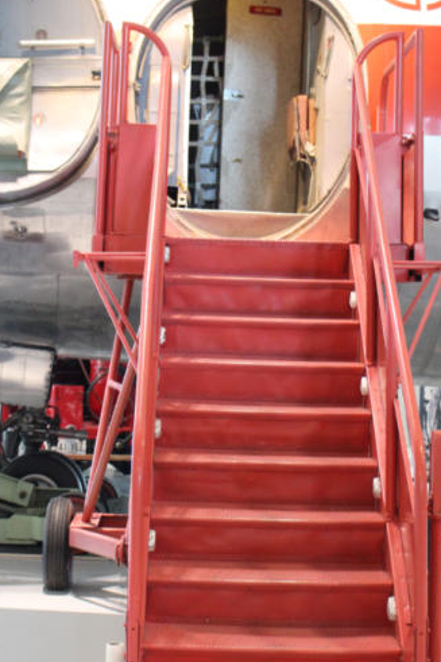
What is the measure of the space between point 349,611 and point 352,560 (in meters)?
0.30

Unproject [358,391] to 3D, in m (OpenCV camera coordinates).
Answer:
(0.75, 0.33, 5.57)

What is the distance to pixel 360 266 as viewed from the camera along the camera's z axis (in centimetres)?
599

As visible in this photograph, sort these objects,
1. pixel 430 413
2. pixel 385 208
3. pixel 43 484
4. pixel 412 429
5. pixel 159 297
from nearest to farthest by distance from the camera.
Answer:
pixel 412 429
pixel 159 297
pixel 385 208
pixel 43 484
pixel 430 413

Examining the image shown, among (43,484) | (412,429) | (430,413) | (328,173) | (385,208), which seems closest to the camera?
(412,429)

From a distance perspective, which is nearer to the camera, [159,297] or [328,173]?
[159,297]

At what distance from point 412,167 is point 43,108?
2549mm

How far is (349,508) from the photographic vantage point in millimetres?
5099

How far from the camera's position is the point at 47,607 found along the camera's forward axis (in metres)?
5.46

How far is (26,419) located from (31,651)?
4.81 meters

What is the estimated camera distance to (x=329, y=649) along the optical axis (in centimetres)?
438

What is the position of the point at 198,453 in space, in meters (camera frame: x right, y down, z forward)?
(-0.11, 0.62, 5.23)

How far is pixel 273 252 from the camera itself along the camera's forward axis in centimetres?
629

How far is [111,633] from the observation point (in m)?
5.28

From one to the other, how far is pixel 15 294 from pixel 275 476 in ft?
9.12

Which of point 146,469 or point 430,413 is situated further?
point 430,413

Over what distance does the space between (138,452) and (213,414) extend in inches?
34.9

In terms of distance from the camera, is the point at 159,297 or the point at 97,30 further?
the point at 97,30

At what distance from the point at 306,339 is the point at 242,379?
0.49 m

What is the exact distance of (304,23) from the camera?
9014 mm

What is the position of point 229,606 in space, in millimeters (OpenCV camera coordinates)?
(43, 1235, 4652)

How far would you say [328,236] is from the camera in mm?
6932

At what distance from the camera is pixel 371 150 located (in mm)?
5438
